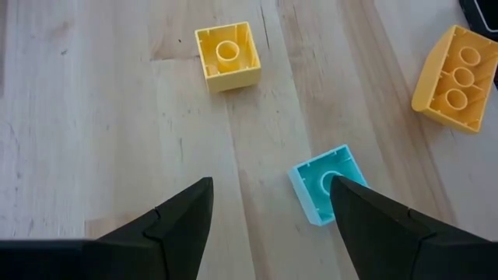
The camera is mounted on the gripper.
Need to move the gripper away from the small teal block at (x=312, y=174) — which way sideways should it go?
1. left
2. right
1.
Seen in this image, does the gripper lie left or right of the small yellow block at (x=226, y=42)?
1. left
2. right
2.
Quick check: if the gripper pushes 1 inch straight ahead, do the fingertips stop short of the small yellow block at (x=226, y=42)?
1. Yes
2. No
1.
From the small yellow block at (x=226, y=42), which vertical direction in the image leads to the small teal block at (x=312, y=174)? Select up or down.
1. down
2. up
1.
